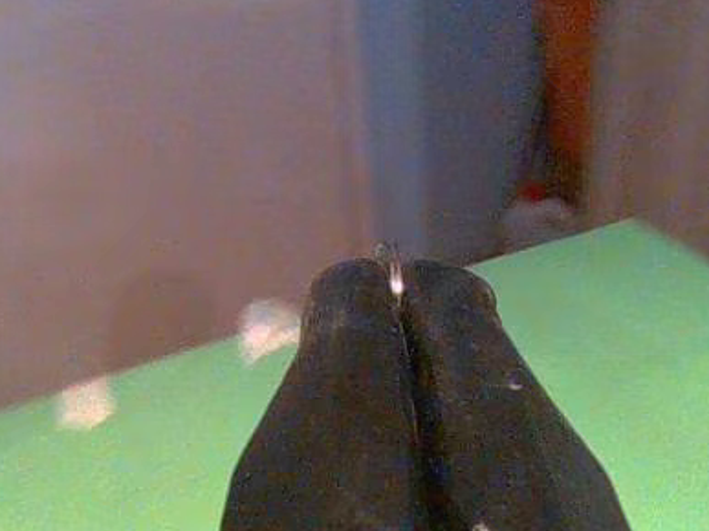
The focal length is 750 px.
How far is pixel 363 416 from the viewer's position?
0.066 meters

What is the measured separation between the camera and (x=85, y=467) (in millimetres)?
438

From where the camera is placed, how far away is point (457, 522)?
60 millimetres

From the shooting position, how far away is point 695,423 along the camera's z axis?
0.436 m

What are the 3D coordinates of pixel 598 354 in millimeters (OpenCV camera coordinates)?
(157, 57, 491)

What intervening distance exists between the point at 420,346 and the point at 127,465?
0.400 m

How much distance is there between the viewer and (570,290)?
1.809ft

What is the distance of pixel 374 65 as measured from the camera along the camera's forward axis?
42.31 inches

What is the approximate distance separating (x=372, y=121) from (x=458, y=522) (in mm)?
1080

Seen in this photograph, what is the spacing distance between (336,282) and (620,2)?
86.6 centimetres

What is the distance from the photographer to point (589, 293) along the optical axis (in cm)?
54.6

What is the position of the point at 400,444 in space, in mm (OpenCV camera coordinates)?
(4, 15, 64)

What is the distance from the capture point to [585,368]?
0.480 metres

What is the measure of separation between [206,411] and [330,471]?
426 millimetres

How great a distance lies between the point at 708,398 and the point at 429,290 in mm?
423

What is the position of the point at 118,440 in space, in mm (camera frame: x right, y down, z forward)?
(-144, 106, 454)

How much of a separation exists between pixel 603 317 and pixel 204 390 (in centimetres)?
27.5

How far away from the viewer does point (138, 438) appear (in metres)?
0.454
